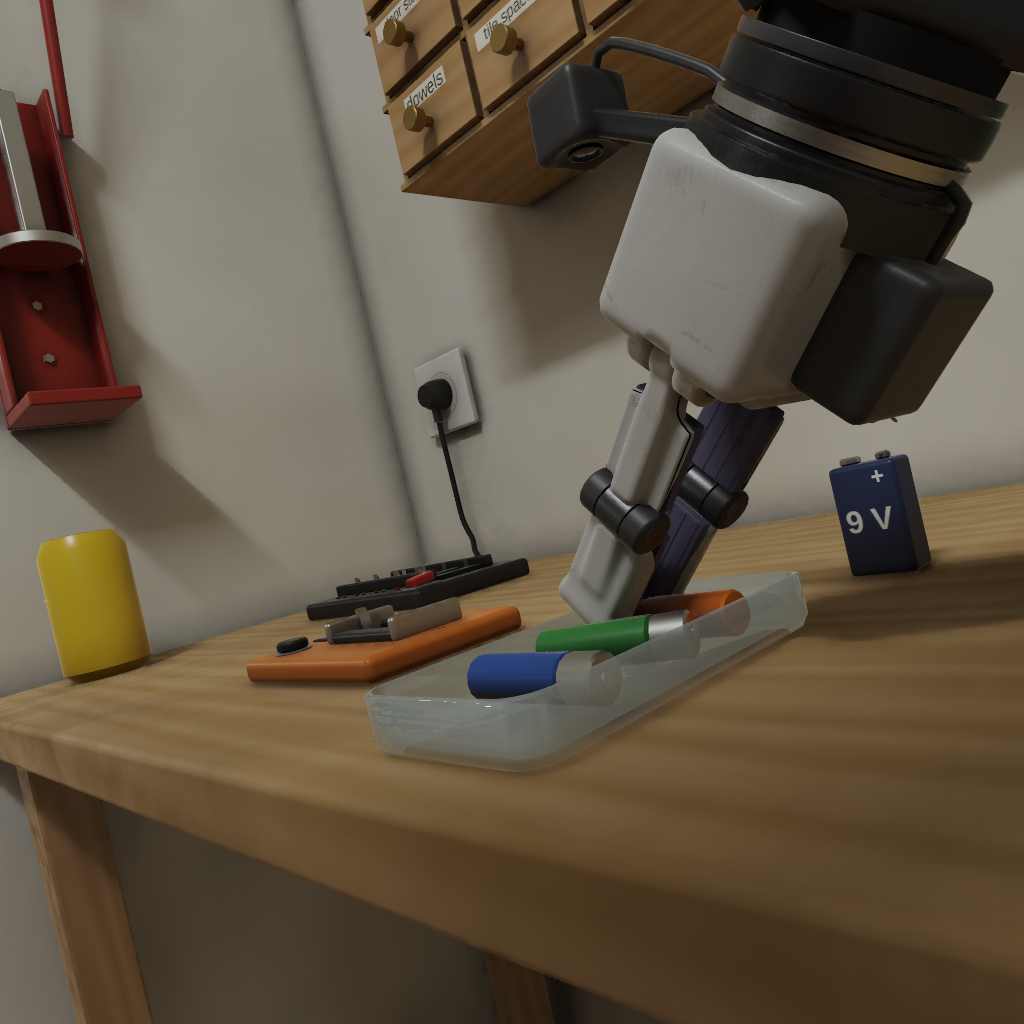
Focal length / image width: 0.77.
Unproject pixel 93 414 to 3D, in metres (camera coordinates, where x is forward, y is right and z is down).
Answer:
(0.735, -0.383, -0.089)

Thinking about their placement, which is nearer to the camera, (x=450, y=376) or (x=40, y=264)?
(x=40, y=264)

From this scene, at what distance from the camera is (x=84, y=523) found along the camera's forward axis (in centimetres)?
75.6

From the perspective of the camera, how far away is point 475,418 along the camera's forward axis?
34.54 inches

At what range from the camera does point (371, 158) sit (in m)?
0.95

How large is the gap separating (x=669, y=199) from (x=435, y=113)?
0.51 metres

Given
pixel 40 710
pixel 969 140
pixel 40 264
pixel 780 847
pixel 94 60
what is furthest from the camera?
pixel 94 60

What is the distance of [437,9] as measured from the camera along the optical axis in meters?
0.61

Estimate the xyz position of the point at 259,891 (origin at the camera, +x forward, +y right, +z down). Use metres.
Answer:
(0.813, -0.256, 0.384)

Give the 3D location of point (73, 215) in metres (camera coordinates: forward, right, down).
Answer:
(0.752, -0.411, -0.278)

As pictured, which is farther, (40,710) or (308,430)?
(308,430)

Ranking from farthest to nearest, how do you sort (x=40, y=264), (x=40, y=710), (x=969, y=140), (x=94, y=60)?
(x=94, y=60) → (x=40, y=264) → (x=40, y=710) → (x=969, y=140)

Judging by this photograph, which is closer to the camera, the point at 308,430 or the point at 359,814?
the point at 359,814

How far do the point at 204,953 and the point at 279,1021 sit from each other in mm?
114

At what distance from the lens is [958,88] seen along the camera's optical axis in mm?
159

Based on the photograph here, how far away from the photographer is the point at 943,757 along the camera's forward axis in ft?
0.45

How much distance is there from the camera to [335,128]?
0.99m

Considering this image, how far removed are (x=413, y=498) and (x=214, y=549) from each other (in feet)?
0.84

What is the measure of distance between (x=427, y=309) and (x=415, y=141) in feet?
0.92

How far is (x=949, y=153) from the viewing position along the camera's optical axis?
167 mm

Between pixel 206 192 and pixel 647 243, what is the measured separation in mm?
837

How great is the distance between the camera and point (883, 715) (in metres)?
0.16

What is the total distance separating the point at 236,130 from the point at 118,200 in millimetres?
180
